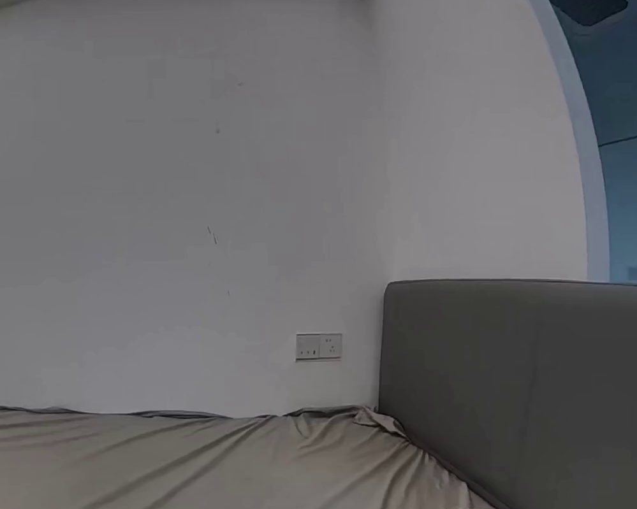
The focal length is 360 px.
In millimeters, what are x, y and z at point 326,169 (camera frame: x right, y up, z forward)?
(37, 319, 1373)

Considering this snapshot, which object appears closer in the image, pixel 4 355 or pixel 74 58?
pixel 4 355

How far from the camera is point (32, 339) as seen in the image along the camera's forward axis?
3.209ft

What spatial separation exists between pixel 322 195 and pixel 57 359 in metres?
1.143

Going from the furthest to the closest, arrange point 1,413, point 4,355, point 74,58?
point 74,58, point 4,355, point 1,413

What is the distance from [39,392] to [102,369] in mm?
275

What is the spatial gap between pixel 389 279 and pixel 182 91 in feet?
3.444

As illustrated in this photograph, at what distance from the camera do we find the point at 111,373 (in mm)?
1062

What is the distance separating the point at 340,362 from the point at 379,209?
599mm

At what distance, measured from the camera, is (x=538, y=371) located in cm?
64.8

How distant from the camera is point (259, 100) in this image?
4.349ft

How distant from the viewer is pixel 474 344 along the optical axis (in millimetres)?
864

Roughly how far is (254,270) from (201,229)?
23.4cm

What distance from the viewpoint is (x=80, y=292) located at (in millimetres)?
1058

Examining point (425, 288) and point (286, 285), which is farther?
point (286, 285)

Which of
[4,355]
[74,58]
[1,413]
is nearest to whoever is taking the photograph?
[1,413]

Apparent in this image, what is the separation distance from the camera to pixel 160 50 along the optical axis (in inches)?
48.48

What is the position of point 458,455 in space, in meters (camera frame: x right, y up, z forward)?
(0.399, -0.491, 0.829)

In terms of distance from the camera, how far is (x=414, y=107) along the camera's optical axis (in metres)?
1.350

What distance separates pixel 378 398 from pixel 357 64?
137.6cm

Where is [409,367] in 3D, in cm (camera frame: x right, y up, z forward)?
(30.9, -35.4, 114.8)

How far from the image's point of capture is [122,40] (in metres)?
1.191

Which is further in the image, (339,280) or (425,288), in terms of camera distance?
(339,280)
